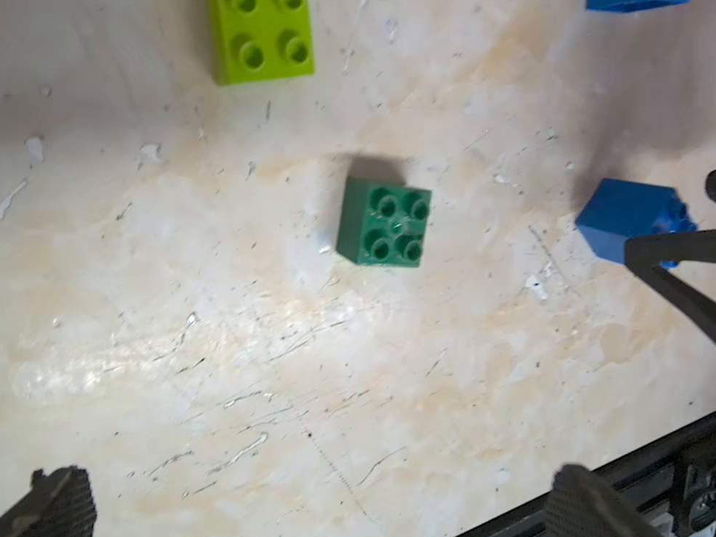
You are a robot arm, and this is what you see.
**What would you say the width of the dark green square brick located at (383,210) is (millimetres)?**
35

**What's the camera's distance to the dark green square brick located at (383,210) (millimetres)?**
195

